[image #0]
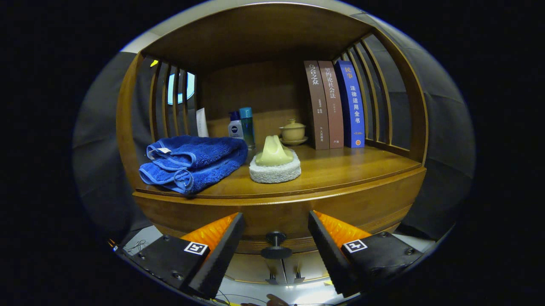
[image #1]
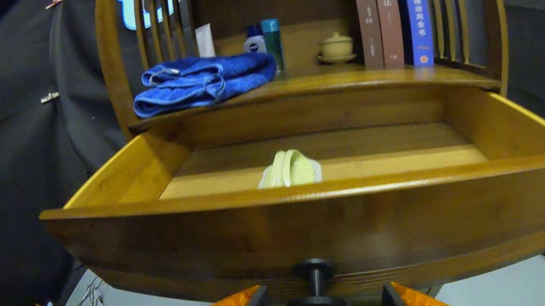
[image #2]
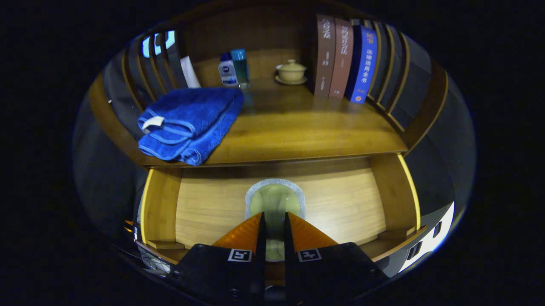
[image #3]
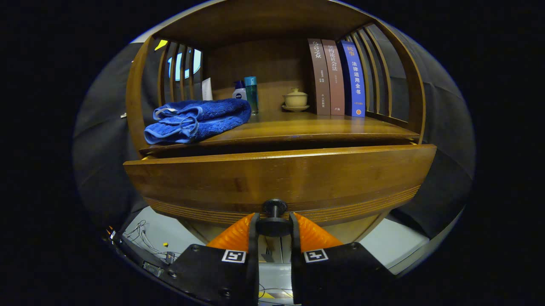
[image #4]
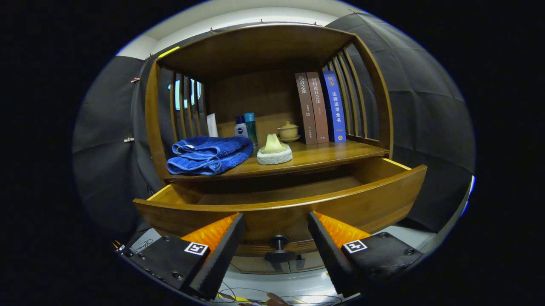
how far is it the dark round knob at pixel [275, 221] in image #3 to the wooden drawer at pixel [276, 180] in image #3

about 0.043 metres

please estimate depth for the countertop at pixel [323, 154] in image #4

about 0.291 metres

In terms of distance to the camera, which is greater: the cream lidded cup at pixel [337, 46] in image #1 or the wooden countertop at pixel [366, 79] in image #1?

the cream lidded cup

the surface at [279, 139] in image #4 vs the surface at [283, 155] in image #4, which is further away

the surface at [279, 139] in image #4

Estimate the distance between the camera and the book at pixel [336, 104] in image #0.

about 0.293 metres

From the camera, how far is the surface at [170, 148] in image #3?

about 0.169 metres

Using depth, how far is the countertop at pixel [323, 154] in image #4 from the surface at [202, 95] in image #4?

about 0.546 metres

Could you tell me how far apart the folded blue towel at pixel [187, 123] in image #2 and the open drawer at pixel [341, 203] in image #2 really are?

about 0.328 metres

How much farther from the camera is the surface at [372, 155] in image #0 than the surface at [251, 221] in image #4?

0.096 metres

